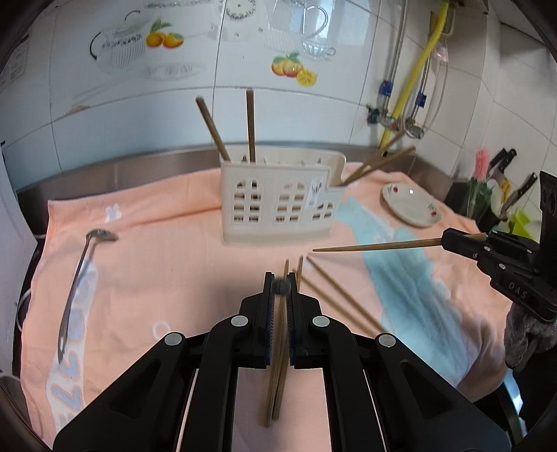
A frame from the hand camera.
- how far between the holder near (x=279, y=209) and the towel near (x=167, y=278)
Reply in plain English.
- The estimated distance from the towel near (x=167, y=278) to the holder near (x=279, y=209) is 18.9 cm.
- The chopsticks near (x=352, y=303) to the spot at (x=228, y=325), how far? Reply in plain English.
- The distance of the chopsticks near (x=352, y=303) from the spot at (x=228, y=325) is about 25.7 cm.
- Depth estimate for the chopsticks near (x=352, y=303), please. Reply in plain English.
- The depth of the chopsticks near (x=352, y=303) is 28.3 cm.
- Straight-line distance, the spot at (x=349, y=170) to the spot at (x=363, y=96)? Reply in plain English.
- The spot at (x=349, y=170) and the spot at (x=363, y=96) are 19.3 cm apart.
- How much distance separates the camera from the holder near (x=279, y=209)? Reply in plain English.
- Seen from the camera, the holder near (x=279, y=209) lies at a depth of 30.7 cm.
- Which is closer to the camera if you compare the towel near (x=167, y=278) and the spot at (x=381, y=220)? Reply in plain English.
- For the towel near (x=167, y=278) versus the spot at (x=381, y=220), closer to the camera is the towel near (x=167, y=278).
- Measure how far the spot at (x=128, y=175) and the spot at (x=114, y=337) are from each other. Reply in plain English.
- Measured in 3D, the distance from the spot at (x=128, y=175) to the spot at (x=114, y=337) is 26.9 cm.
- Check whether the distance from the camera to the spot at (x=168, y=253) is below 10 cm. Return a boolean.
- false
